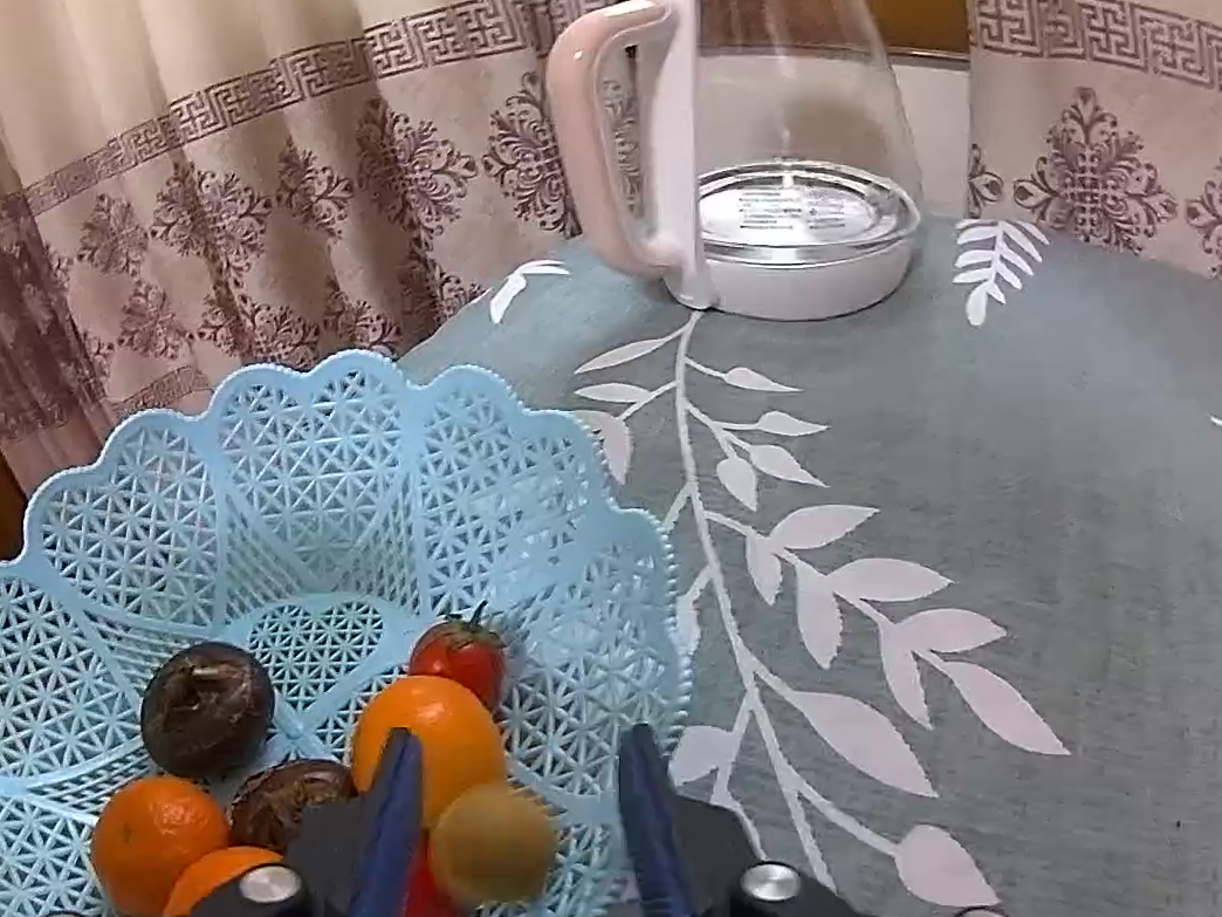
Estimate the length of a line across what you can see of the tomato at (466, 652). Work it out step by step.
Physical span ≈ 2.3 cm
Opposite edges: (425, 633), (506, 671)
Apparent span = sqrt((506 - 425)^2 + (671 - 633)^2) = 89 px
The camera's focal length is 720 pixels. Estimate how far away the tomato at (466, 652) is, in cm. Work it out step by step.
Depth = focal length * physical span / apparent span = 720 * 2.3 / 89 = 18.6 cm
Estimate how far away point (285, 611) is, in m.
0.23
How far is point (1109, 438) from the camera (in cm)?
21.3
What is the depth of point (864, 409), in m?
0.26
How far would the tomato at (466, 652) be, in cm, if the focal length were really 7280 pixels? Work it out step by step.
Depth = focal length * physical span / apparent span = 7280 * 2.3 / 89 = 188.1 cm
